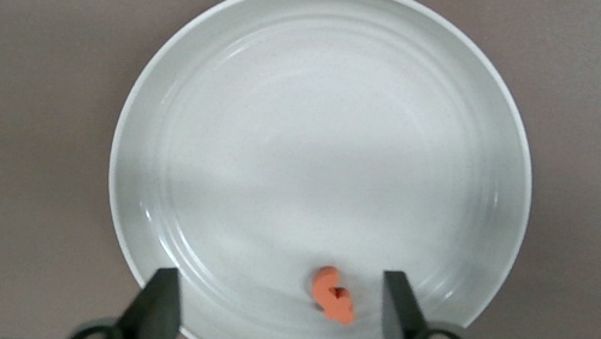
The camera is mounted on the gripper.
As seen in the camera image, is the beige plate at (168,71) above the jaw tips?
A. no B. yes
B
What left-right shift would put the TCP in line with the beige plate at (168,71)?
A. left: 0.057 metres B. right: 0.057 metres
A
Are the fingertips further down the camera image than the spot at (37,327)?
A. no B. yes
A
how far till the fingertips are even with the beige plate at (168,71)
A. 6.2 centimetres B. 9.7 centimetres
A
